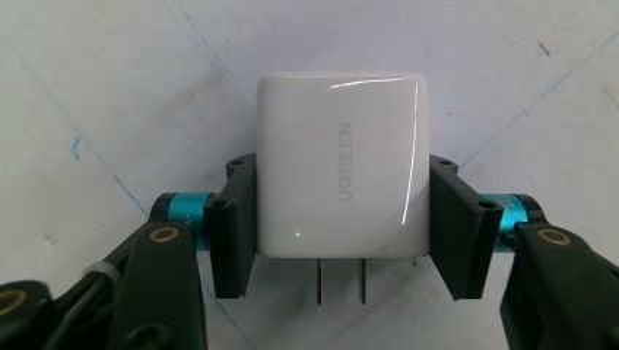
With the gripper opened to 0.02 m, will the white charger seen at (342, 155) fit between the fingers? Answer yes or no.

no

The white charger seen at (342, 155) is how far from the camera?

About 7.6 cm from the camera.

